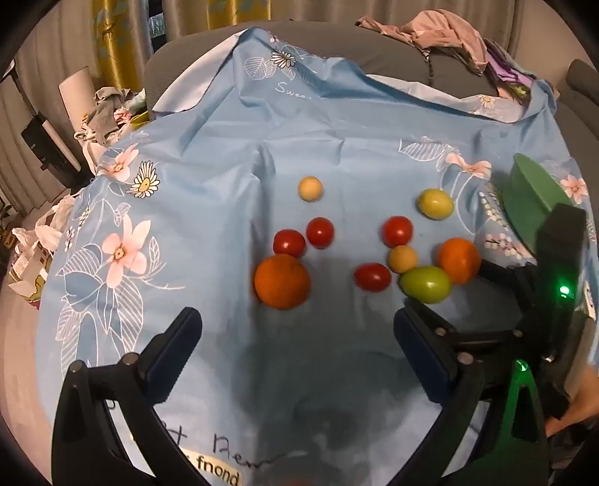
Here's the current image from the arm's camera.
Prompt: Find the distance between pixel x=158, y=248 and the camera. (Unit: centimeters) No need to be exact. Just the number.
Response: 20

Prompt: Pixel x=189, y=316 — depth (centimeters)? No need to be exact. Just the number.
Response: 9

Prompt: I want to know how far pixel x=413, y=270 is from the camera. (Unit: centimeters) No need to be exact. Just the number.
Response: 18

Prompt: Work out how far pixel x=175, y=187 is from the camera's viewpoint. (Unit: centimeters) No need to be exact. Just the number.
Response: 25

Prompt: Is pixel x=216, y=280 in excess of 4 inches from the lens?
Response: yep

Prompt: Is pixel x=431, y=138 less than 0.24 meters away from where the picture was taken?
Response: nope

